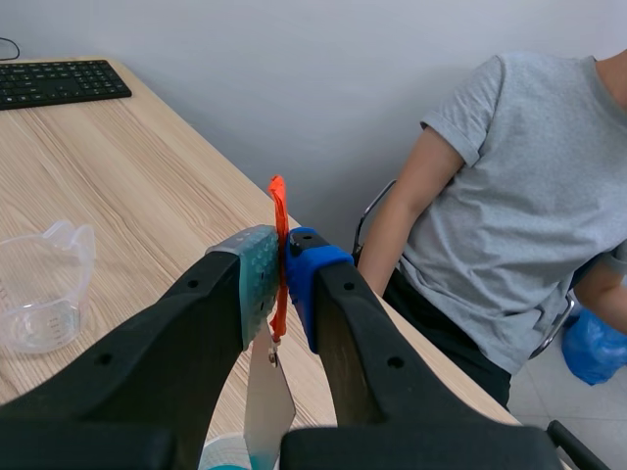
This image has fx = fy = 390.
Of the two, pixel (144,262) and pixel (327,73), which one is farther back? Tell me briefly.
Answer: Pixel (327,73), by depth.
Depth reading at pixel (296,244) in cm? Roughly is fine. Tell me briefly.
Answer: Estimated at 11 cm.
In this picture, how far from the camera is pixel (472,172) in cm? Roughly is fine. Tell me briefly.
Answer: 74 cm from the camera.
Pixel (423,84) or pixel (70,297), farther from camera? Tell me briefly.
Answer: Pixel (423,84) is further.
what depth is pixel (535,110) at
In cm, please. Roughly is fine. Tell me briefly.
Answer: Roughly 68 cm from the viewpoint.
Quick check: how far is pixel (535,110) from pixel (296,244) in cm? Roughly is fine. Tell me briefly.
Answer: About 73 cm apart.
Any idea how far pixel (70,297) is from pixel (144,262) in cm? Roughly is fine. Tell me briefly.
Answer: Somewhere around 15 cm.
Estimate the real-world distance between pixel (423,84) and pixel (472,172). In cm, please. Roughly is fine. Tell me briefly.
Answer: approx 27 cm
